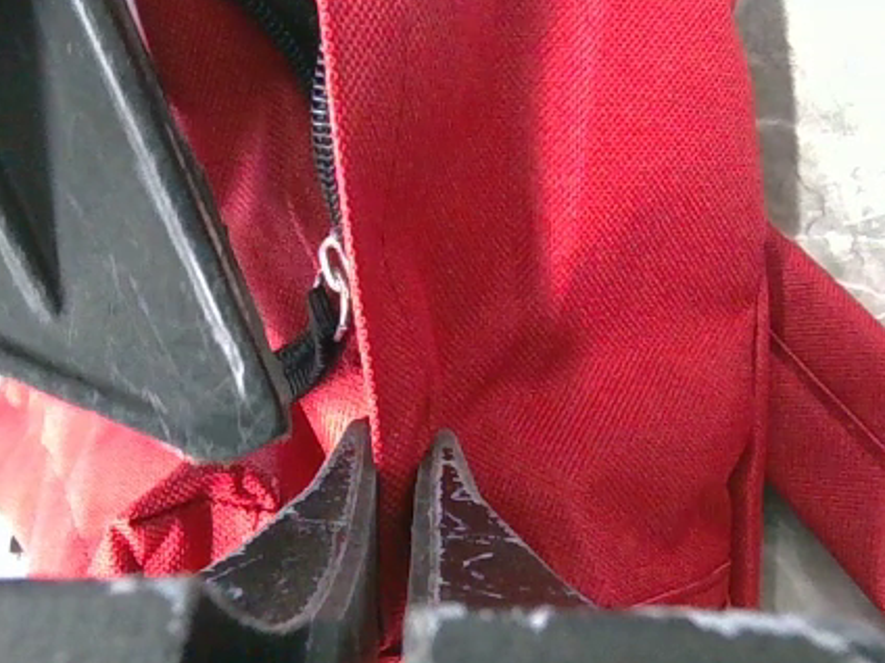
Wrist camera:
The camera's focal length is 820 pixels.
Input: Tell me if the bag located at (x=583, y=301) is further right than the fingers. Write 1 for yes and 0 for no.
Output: 1
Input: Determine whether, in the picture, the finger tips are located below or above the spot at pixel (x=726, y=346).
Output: Below.
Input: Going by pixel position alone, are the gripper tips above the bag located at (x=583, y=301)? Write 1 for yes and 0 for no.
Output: 0.
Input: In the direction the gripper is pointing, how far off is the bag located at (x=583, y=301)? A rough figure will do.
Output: Roughly 0.03 metres.
